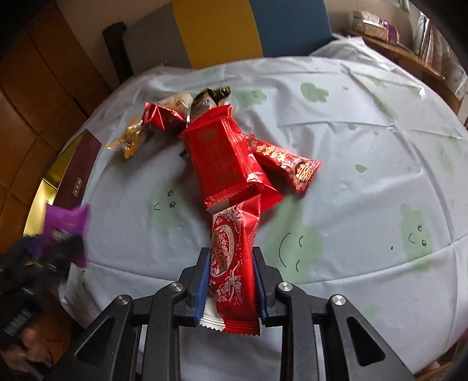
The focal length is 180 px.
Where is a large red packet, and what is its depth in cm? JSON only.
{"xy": [230, 175], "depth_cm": 14.1}
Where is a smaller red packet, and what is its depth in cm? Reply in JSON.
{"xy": [298, 170], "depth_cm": 13.8}
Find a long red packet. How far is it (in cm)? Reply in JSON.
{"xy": [231, 310], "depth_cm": 8.6}
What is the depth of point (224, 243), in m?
0.108
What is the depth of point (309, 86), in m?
0.218
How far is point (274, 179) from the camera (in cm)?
15.0
